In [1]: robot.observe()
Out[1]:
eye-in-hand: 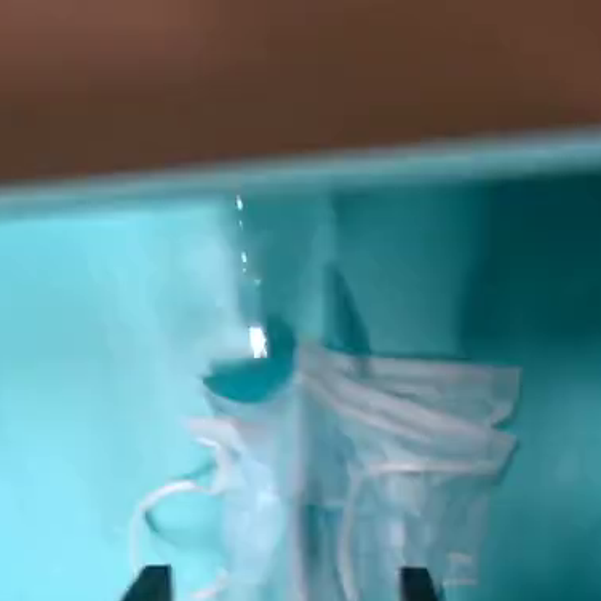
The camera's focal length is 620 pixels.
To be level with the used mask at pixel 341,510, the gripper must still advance 4.6 cm.
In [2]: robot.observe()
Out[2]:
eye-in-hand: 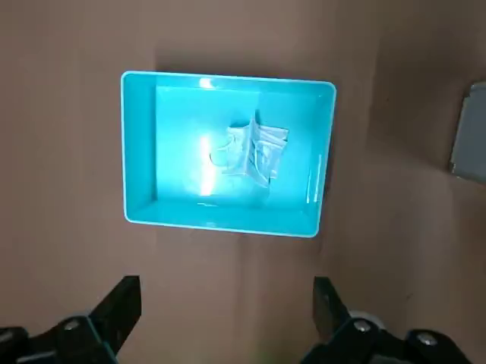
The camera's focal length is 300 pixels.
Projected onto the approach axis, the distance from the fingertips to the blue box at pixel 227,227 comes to 32.6 cm.
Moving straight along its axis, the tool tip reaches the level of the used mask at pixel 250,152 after 38.7 cm.
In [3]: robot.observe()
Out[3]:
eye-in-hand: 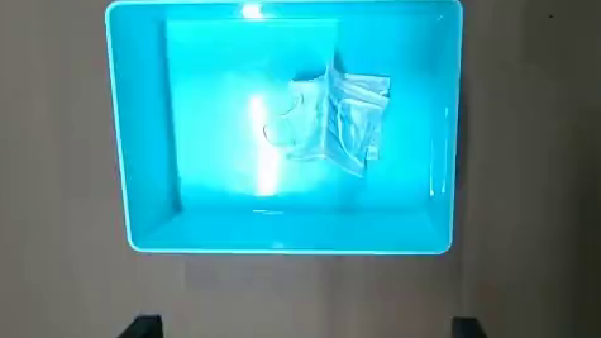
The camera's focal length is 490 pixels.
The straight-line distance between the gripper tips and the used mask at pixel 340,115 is 39.5 cm.
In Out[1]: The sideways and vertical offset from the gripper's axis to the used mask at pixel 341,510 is 1.4 cm to the right and 0.7 cm up.
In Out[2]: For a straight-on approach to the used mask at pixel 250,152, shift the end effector 1.4 cm to the right and 6.4 cm up.
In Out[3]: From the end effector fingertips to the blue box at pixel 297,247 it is 33.2 cm.
